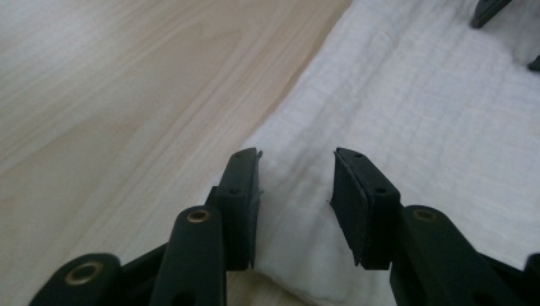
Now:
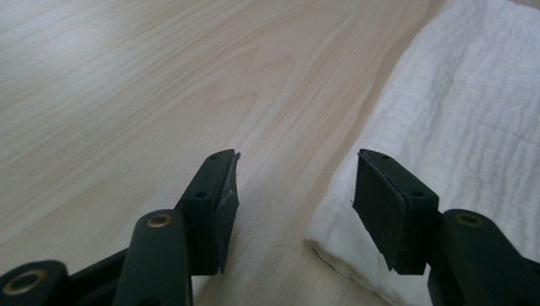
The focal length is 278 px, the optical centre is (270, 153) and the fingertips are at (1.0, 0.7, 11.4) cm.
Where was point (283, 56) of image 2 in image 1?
out of view
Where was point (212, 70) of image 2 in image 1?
[197, 11]
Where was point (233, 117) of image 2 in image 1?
[220, 53]
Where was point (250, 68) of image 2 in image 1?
[234, 7]
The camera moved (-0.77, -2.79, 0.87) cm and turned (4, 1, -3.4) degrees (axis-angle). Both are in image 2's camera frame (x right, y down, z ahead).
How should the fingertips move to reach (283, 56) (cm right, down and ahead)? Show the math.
Same point in image 1: out of view, so can't triangulate
Estimated depth ≈ 17.8 cm
Right of the camera = (x − centre x) × depth / focal length = (283 − 270) × 17.8 / 278 = 0.8 cm
Down from the camera = (y − centre y) × depth / focal length = (56 − 153) × 17.8 / 278 = -6.2 cm
From the fingertips = (right, down, depth) − fingertips = (0.8, -6.2, 17.8) − (1.0, 0.7, 11.4) = (-0.2, -6.9, 6.4) cm
Would the fingertips close on that exact spot? no
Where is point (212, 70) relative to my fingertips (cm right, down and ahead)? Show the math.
Same point in image 1: (197, 11)
Lens distortion: small
Without the rotation = (197, 11) rotated by (-4, -1, 3.4) degrees = (202, 30)
Disparity in y = 30 − 70 = -40 px
Pixels from centre = 30 − 153 = -123 px
Depth = (focal length × move down − pixels from centre × move ahead) / disparity = (278 × (-2.79) − (-123) × 0.87) / (-40) = (-775.62 − (-107.01)) / (-40) = -668.61 / (-40) = 16.7 cm
Right of the camera = (x − centre x) × depth / focal length = (212 − 270) × 16.7 / 278 = -3.5 cm
Down from the camera = (y − centre y) × depth / focal length = (70 − 153) × 16.7 / 278 = -5.0 cm
From the fingertips = (right, down, depth) − fingertips = (-3.5, -5.0, 16.7) − (1.0, 0.7, 11.4) = (-4.5, -5.7, 5.3) cm
Would the fingertips close on that exact spot? no
